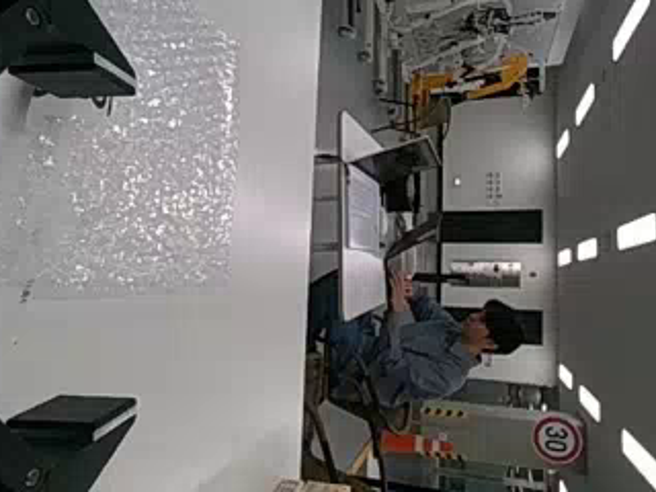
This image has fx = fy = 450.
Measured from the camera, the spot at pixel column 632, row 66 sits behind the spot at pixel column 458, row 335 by 262 centimetres.
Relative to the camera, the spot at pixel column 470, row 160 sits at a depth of 746 centimetres.
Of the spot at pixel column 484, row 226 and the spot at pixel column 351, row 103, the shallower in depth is the spot at pixel column 351, row 103.
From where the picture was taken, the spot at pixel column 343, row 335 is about 193 centimetres away.
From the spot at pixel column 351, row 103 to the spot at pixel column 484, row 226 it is 460 centimetres.
